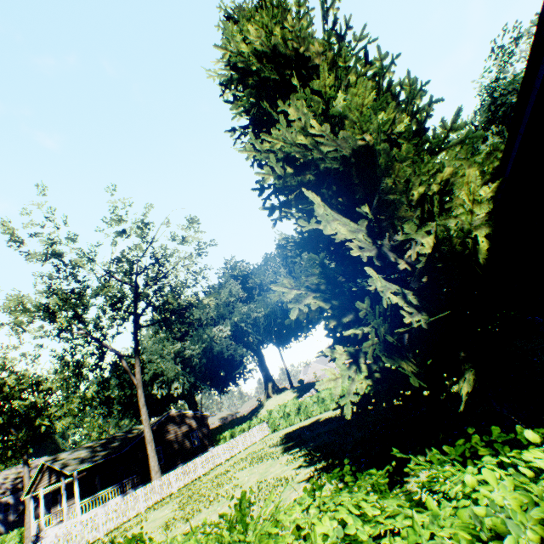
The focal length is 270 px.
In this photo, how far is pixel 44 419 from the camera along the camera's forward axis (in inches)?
1465

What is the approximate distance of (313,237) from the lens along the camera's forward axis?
9500 mm

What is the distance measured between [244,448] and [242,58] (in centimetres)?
2982

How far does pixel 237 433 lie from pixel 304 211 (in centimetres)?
4199

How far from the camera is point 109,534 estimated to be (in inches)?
632

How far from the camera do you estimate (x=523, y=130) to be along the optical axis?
352 cm

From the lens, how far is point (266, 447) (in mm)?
21203

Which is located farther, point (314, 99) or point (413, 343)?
point (314, 99)

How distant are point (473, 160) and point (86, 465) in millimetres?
33462

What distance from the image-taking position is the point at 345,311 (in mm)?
7383

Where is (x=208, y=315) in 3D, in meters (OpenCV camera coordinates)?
(-11.97, 8.27, 51.41)

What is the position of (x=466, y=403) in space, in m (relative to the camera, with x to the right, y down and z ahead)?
(7.11, 4.81, 9.96)

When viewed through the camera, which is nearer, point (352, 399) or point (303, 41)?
point (352, 399)

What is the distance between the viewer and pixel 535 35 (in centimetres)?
238

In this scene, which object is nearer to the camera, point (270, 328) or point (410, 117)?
point (410, 117)

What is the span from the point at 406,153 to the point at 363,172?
2.67m

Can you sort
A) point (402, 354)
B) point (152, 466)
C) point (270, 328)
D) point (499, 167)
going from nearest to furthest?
1. point (499, 167)
2. point (402, 354)
3. point (152, 466)
4. point (270, 328)

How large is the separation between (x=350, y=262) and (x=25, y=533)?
49.9 m

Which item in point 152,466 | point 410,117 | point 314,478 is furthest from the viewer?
point 152,466

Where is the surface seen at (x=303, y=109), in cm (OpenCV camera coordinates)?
(109, -571, 955)

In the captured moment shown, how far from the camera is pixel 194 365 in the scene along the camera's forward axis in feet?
141

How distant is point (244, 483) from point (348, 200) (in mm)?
13973

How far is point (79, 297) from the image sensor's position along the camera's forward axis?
70.9 feet
